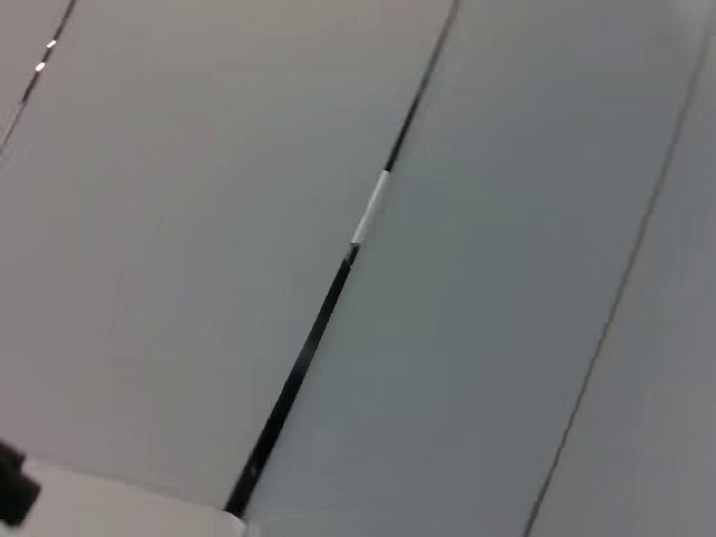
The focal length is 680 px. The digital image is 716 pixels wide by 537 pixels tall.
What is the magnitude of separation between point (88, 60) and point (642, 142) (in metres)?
0.536

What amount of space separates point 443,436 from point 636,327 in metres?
0.211

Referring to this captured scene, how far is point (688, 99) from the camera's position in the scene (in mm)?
570

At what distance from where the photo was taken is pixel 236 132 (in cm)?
78.1

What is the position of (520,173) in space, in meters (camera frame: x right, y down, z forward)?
(0.159, -0.099, 0.695)

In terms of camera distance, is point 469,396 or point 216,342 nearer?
point 469,396

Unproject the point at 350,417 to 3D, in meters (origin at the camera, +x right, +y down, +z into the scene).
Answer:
(-0.017, 0.167, 0.765)

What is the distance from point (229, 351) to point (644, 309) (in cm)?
48.5

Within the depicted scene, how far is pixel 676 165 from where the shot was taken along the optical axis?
556 mm

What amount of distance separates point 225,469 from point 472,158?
1.586 feet

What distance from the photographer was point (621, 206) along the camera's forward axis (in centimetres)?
58.4

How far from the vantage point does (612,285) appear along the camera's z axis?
56.2 cm

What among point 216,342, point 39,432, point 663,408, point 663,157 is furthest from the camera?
point 216,342

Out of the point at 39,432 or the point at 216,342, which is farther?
the point at 216,342

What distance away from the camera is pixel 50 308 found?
27.88 inches

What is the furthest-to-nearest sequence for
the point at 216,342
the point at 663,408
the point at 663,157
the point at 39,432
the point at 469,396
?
the point at 216,342
the point at 39,432
the point at 469,396
the point at 663,157
the point at 663,408

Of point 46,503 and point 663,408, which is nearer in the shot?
point 663,408

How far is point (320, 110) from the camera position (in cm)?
83.3

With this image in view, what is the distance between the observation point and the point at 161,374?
2.566 feet

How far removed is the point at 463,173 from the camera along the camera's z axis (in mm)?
769

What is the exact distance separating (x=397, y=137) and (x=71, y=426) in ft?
1.701

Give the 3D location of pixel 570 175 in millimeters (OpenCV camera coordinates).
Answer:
(193, -90, 643)

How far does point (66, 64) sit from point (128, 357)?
1.029ft
